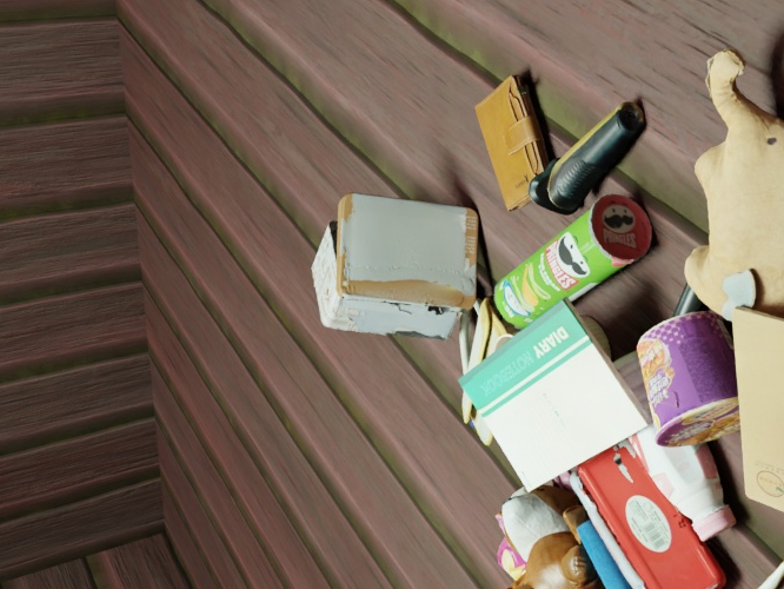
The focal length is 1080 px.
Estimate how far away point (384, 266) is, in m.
1.278
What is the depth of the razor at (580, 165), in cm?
110.6
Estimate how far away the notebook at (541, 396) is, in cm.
112.2
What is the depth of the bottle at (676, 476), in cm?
108.5
